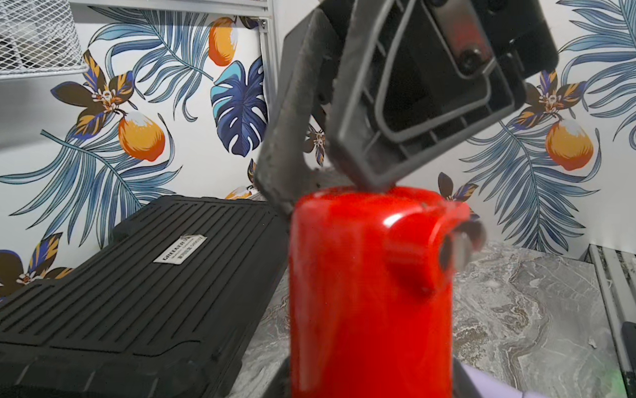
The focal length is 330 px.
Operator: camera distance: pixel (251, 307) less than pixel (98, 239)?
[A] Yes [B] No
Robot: [A]
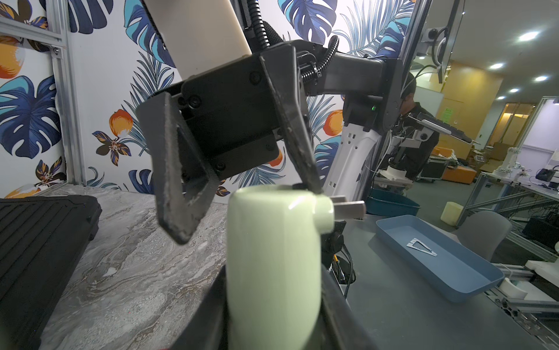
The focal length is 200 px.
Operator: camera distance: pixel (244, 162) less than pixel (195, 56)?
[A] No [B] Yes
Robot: [A]
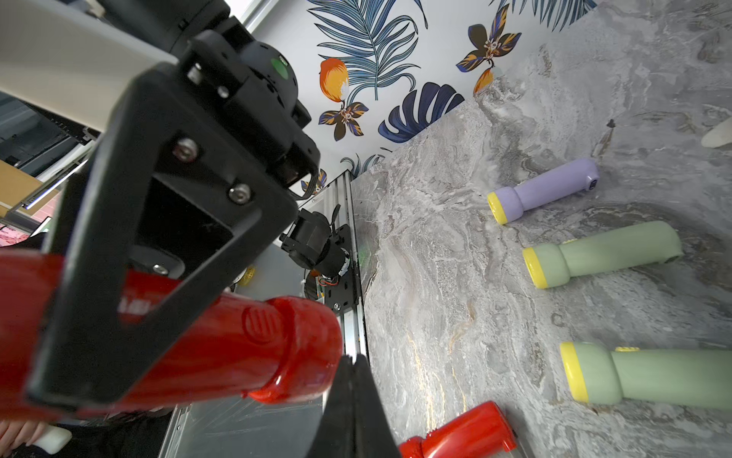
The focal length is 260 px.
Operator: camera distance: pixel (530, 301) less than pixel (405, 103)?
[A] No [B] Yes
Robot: [B]
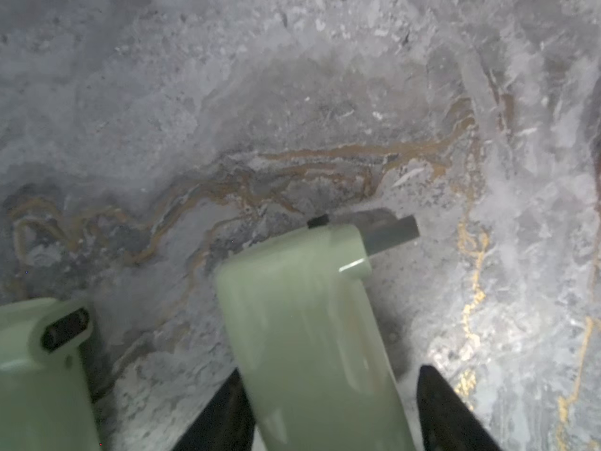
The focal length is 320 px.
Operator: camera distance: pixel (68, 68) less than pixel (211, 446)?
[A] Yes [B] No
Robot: [B]
